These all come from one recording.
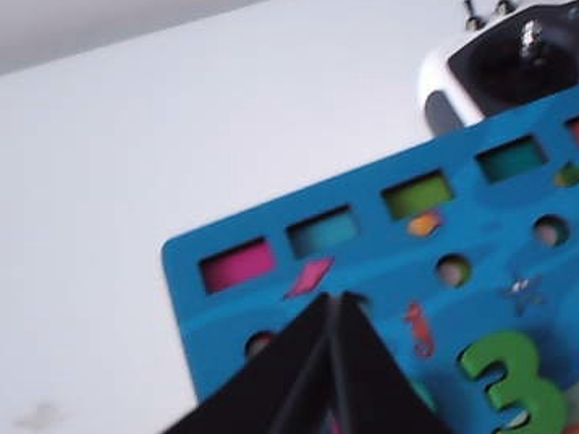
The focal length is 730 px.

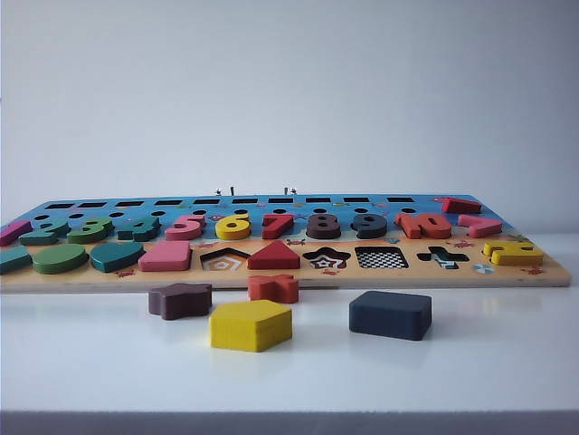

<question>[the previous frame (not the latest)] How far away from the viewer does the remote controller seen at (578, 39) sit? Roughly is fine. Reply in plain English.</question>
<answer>Approximately 31 centimeters.</answer>
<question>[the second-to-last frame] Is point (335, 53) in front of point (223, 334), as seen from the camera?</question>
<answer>No.</answer>
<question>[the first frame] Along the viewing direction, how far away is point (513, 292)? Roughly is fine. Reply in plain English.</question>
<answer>24 centimeters.</answer>
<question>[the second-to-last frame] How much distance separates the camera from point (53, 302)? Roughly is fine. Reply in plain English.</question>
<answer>35 centimeters from the camera.</answer>
